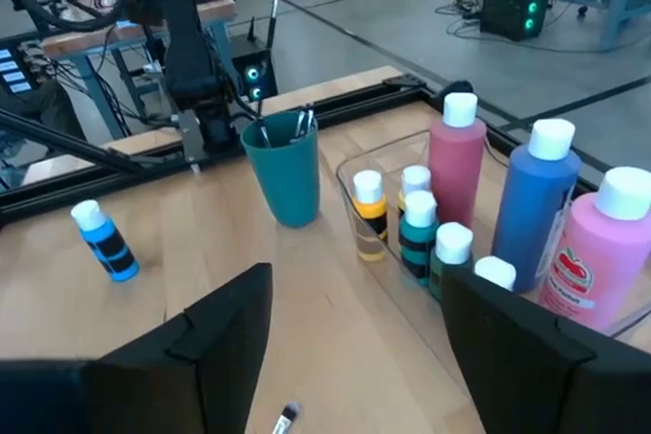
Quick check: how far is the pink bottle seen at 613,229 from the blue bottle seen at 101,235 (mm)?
Around 448mm
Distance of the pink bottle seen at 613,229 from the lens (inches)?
Around 9.3in
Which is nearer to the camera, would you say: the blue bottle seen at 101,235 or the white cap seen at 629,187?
The white cap
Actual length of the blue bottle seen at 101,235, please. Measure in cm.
Around 10.4cm
